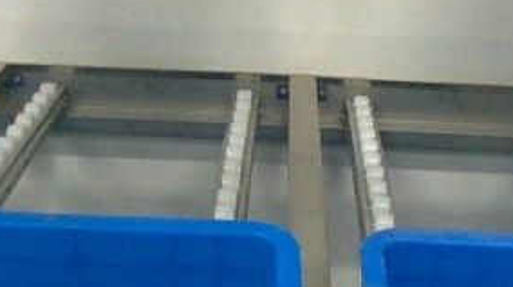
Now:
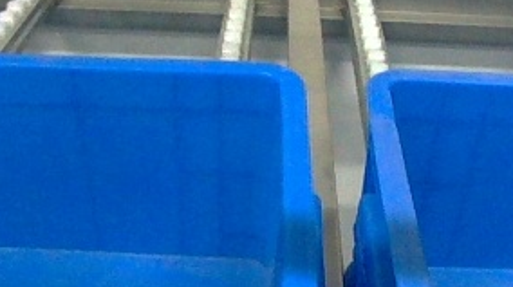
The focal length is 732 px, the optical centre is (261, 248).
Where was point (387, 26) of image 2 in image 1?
[386, 135]
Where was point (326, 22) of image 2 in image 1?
[325, 132]
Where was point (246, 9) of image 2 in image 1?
[248, 122]
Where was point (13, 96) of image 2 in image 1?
[14, 253]
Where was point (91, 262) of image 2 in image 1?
out of view
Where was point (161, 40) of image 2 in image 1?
[165, 146]
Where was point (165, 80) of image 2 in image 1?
[162, 241]
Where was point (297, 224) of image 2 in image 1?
out of view
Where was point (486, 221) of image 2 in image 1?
out of view
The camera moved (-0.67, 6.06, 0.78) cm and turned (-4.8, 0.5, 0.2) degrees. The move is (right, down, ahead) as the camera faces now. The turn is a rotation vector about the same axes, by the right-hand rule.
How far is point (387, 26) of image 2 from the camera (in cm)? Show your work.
In image 1: (386, 135)
Lens distortion: small
With the camera's turn undone = (386, 135) rotated by (4.8, -0.5, -0.2) degrees = (381, 71)
Parallax in y = 71 - 26 = 45 px
Pixels from centre = 71 - 248 = -177 px
Depth = (focal length * move down - pixels from centre * move ahead) / parallax = (732 * 6.06 - (-177) * 0.78) / 45 = (4435.92 - (-138.06)) / 45 = 4573.98 / 45 = 101.6 cm
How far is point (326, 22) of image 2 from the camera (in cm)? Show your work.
In image 1: (325, 132)
Lens distortion: small
With the camera's turn undone = (325, 132) rotated by (4.8, -0.5, -0.2) degrees = (319, 68)
Parallax in y = 68 - 22 = 46 px
Pixels from centre = 68 - 248 = -180 px
Depth = (focal length * move down - pixels from centre * move ahead) / parallax = (732 * 6.06 - (-180) * 0.78) / 46 = (4435.92 - (-140.4)) / 46 = 4576.32 / 46 = 99.5 cm
